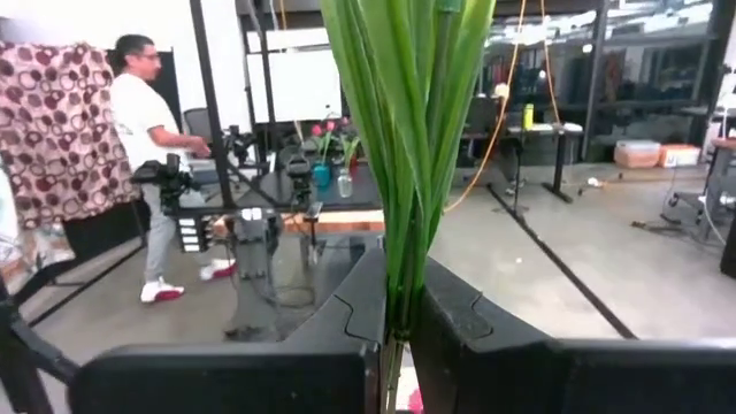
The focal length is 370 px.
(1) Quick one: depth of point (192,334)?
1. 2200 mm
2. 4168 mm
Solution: 1
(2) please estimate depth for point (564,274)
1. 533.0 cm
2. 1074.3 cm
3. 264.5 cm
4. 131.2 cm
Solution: 3
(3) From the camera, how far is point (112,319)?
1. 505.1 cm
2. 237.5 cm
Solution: 2
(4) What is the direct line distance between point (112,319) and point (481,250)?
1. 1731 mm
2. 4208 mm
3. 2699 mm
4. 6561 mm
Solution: 3
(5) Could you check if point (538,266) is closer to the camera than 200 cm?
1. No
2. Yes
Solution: 1
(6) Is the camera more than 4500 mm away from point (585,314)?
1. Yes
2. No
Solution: 2
